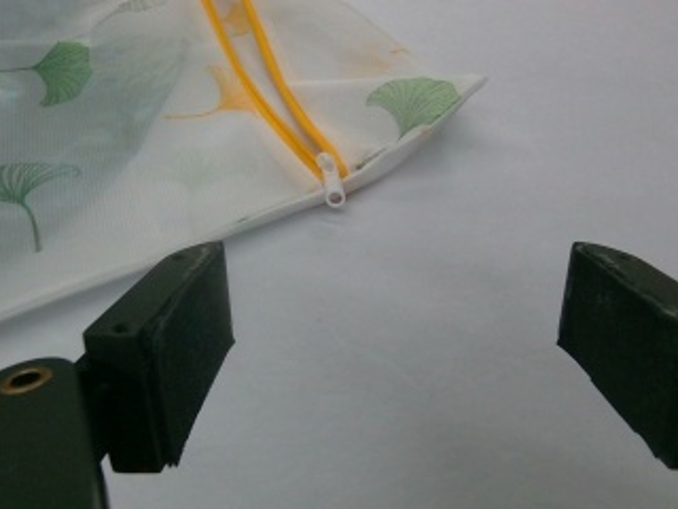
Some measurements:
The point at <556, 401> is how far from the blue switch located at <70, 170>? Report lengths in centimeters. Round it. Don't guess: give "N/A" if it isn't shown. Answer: N/A
In this picture, how far from the camera is the point at <373, 151>? Report lengths in centimeters. Round it. Answer: About 22 cm
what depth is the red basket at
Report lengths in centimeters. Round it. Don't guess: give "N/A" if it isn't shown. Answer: N/A
Give the pixel coordinates of the orange zipper. Don't guess: give "N/A" if it isn't shown. Answer: <272, 100>
